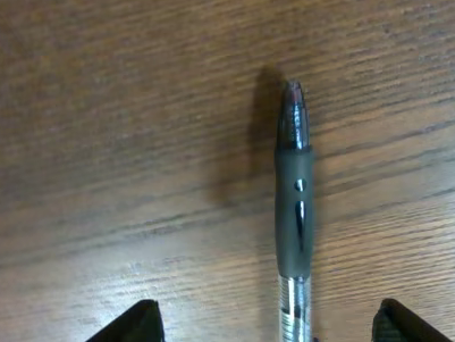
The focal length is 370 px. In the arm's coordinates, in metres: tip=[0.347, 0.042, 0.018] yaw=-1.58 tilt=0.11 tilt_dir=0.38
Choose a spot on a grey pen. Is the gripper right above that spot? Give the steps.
Grey pen: at (294, 153)
Where the gripper would land: (274, 271)
Offset right in the picture: about 0.005 m
Offset up in the picture: about 0.039 m
Picture right, in the arm's axes = (cos(yaw), sin(yaw)) = (cos(-1.58), sin(-1.58)) = (-0.009, -1.000)
Picture up, in the arm's axes = (-sin(yaw), cos(yaw)) = (1.000, -0.009)
Move = offset right * picture right + offset up * picture up = 0.005 * (-0.009, -1.000) + 0.039 * (1.000, -0.009) = (0.039, -0.005) m
Target = tip + move = (0.347, 0.042) + (0.039, -0.005) = (0.386, 0.037) m
Length of the move = sqrt(0.039^2 + (-0.005)^2) = 0.039 m
Lined up (within 0.02 m)? 0.039 >= 0.02, so no
